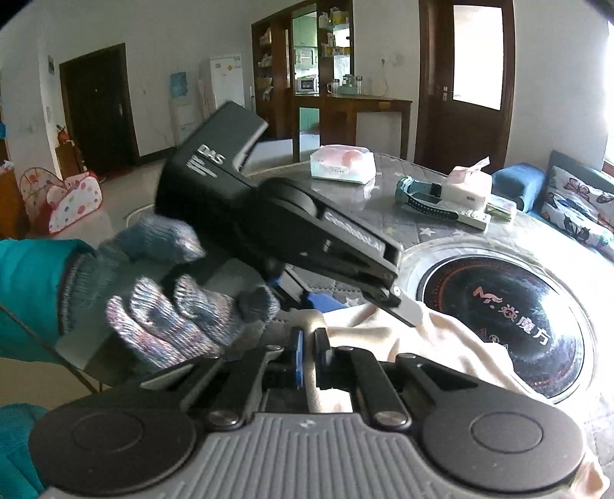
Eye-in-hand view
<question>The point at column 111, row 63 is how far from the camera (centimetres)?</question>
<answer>Roughly 260 centimetres.</answer>
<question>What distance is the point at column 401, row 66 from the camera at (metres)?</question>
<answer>2.05 metres from the camera.</answer>
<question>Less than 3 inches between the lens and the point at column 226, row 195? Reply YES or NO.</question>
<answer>NO</answer>
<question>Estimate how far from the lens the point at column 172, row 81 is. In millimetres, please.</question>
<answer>It's roughly 3267 millimetres from the lens.</answer>
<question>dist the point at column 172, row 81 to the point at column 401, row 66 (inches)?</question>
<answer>That's roughly 129 inches.</answer>
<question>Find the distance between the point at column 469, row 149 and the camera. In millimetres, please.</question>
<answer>Somewhere near 2032 millimetres.</answer>
